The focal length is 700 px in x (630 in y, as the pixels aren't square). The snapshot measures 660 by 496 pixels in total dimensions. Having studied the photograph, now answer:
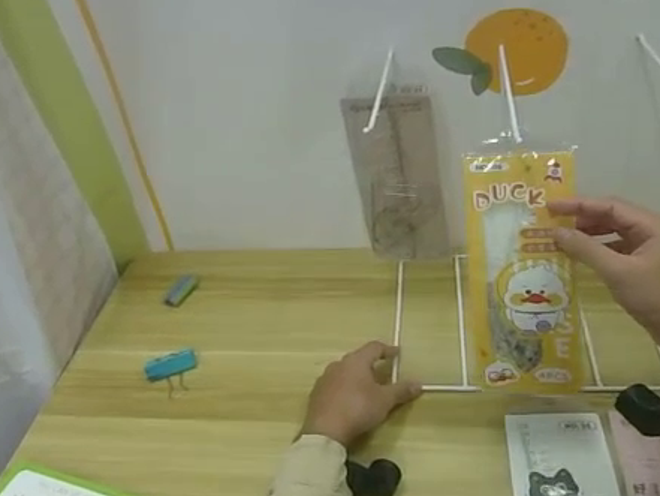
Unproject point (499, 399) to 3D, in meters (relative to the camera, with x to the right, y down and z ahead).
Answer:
(0.152, 0.149, 0.640)

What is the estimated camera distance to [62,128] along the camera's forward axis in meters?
0.685

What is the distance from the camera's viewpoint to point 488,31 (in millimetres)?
632

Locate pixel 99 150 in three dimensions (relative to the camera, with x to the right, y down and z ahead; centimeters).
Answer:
(-24.3, -11.4, 73.3)

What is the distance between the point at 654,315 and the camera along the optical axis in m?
0.457

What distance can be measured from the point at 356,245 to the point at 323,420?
0.358 metres

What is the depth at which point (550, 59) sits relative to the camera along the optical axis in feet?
2.124

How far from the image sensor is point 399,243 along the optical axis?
0.730 m

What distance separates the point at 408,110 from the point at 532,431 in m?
0.331

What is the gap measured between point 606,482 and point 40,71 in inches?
24.52

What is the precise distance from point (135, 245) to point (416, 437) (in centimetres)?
44.1

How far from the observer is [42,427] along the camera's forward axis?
70.1cm

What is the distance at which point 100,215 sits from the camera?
2.641ft

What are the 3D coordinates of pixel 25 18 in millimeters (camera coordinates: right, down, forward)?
(-264, -220, 590)

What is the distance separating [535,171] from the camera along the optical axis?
0.513m

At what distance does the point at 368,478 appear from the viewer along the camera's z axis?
0.569m
